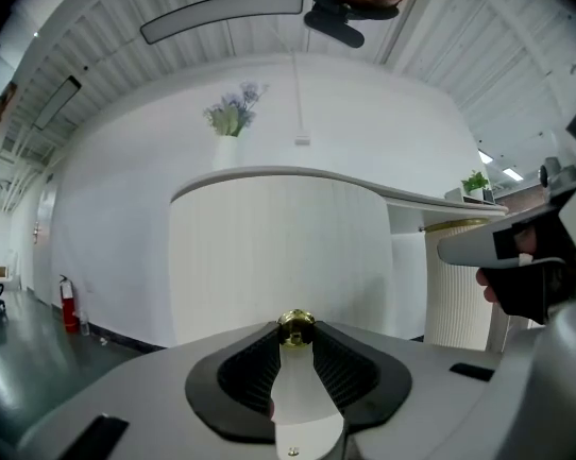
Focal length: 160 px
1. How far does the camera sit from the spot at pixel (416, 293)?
~73.5 cm
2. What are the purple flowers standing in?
In a white vase
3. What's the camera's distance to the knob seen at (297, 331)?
~9.5 cm
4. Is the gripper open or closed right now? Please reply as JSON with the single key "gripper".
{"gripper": "closed"}
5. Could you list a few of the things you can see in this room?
Fire extinguisher, green plant, ceiling lights, gripper
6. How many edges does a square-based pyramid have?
Eight edges
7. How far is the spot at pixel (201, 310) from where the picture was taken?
~11.3 cm
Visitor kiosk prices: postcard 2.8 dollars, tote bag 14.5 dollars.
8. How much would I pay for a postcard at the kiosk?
A postcard costs 2.8 dollars.
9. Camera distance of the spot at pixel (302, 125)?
~94.3 cm
